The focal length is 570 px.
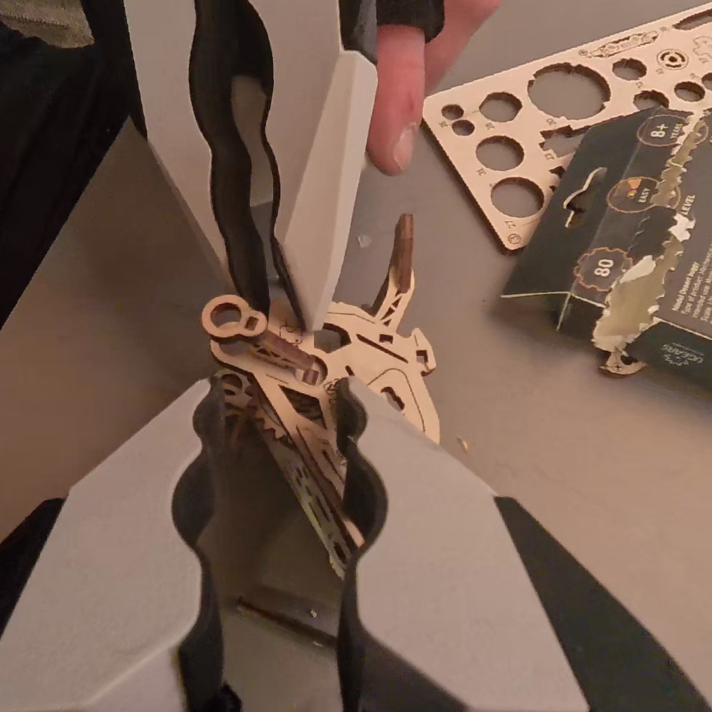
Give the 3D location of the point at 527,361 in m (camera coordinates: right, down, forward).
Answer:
(0.062, 0.004, 0.223)

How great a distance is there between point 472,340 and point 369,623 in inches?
6.56

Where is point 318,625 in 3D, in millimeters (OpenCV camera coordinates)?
(-12, 87, 171)

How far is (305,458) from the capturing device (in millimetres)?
146

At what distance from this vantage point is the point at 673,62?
0.971ft

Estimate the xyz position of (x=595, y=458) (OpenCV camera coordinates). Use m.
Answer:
(0.081, 0.038, 0.205)

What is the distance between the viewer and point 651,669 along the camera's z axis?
6.8 centimetres

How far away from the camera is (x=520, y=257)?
23.3cm

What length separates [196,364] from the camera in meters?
0.21

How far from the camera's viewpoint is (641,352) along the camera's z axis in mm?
215

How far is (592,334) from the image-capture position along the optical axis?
0.715 feet

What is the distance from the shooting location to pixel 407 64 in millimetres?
168

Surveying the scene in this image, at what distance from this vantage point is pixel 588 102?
0.29 meters
